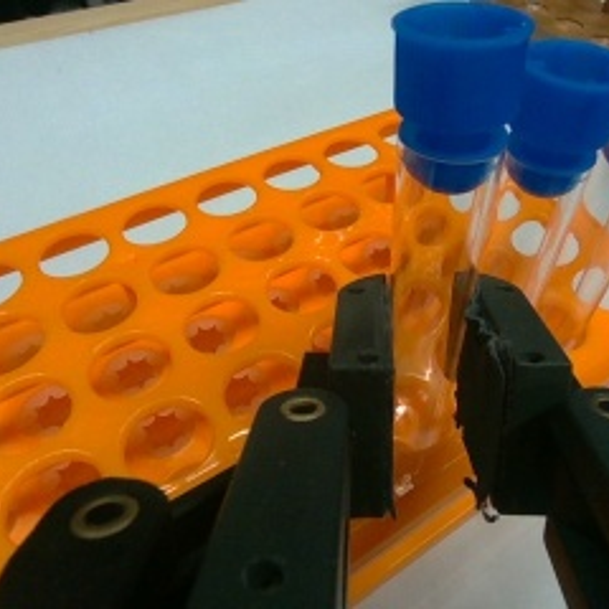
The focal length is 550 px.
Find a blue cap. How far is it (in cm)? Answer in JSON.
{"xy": [435, 79], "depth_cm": 5.4}
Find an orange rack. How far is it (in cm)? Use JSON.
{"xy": [64, 361], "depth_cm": 12.6}
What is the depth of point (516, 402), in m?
0.07
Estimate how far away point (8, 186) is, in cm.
24.8
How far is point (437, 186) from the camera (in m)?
0.06
